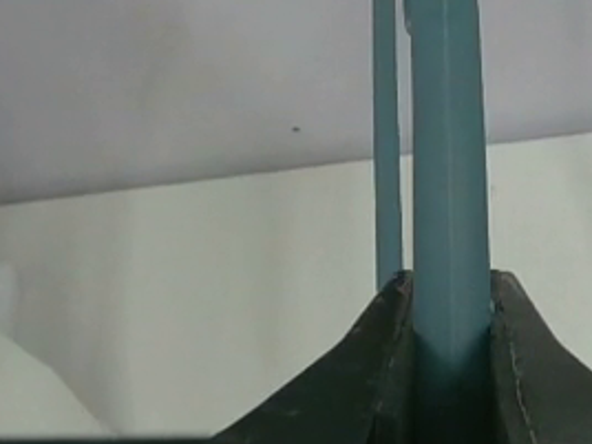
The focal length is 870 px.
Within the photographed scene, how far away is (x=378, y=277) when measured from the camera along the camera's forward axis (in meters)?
0.61

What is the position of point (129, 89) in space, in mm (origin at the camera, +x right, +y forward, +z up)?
(-124, 681, 101)

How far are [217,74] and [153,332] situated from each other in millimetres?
204

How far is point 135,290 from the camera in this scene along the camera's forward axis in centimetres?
71.8

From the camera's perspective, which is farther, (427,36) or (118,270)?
(118,270)

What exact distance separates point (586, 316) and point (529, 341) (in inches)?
22.14

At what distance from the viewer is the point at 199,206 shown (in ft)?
2.46

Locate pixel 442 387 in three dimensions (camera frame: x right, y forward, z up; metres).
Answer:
(0.018, 0.106, -0.020)

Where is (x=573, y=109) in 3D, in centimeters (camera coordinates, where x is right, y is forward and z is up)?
(23.4, 70.3, 9.5)

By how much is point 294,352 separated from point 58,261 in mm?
218

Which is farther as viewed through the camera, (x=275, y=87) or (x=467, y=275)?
(x=275, y=87)

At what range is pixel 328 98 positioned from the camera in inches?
27.24

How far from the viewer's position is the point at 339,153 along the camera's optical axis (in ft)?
2.46

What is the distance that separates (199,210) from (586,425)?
0.68 metres

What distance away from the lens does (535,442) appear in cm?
7.6

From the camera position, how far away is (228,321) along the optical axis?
687 mm

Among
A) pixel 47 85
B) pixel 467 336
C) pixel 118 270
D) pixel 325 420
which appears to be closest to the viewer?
pixel 325 420

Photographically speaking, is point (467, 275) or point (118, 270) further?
point (118, 270)

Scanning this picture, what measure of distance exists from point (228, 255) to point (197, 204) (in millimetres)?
60

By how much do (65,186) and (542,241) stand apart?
409 millimetres

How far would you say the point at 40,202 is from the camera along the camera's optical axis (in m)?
0.78

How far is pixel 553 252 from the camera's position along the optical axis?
665mm

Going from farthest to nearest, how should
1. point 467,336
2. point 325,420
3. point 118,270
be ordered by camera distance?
1. point 118,270
2. point 467,336
3. point 325,420
